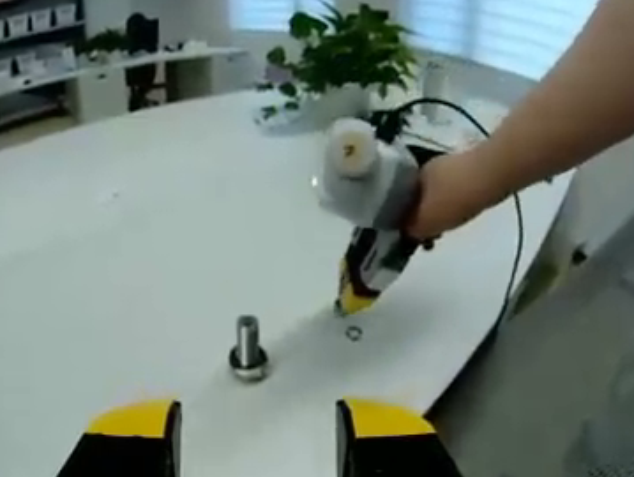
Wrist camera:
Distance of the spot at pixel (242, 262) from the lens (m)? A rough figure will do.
0.48
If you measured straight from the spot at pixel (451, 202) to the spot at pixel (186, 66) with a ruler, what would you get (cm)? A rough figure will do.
377
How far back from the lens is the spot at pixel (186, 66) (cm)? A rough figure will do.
334
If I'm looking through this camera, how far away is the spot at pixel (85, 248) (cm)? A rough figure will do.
47
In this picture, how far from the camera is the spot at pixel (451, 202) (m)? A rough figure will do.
0.29
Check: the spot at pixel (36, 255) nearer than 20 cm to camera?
No
